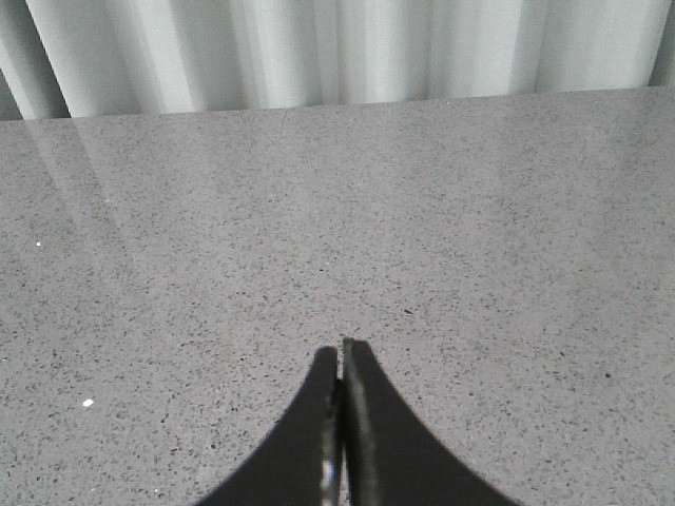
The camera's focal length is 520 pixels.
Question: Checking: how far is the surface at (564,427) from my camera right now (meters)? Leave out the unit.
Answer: 0.289

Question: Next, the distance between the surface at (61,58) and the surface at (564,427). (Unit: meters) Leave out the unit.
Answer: 0.651

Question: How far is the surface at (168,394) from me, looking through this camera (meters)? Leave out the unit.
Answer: 0.321

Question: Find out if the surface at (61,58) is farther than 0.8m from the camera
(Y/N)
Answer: N.

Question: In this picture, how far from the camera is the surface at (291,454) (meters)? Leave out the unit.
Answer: 0.073

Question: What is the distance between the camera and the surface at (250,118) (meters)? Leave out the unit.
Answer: 0.631

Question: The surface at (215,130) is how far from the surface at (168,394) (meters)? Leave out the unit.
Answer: 0.368

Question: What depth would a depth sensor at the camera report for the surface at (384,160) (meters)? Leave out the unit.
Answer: 0.532

